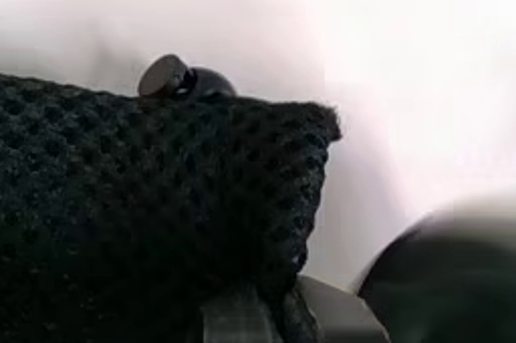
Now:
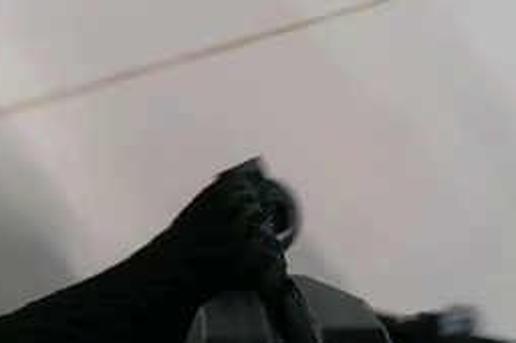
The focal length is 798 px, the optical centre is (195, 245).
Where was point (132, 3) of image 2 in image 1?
out of view
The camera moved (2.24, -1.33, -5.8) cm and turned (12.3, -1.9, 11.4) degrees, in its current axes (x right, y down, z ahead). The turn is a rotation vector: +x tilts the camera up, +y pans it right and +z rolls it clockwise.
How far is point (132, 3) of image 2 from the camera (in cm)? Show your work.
In image 1: out of view, so can't triangulate
Depth ≈ 29.6 cm
